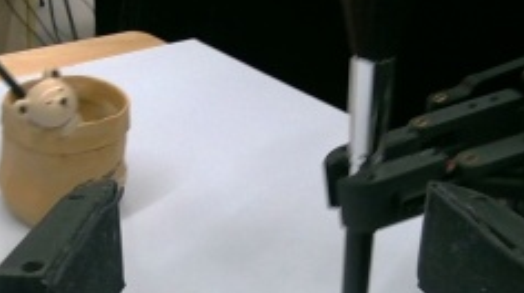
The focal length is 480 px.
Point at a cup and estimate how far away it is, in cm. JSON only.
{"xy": [65, 149], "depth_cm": 28.3}
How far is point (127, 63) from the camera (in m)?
0.558
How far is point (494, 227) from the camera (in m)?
0.078
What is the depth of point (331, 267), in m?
0.338
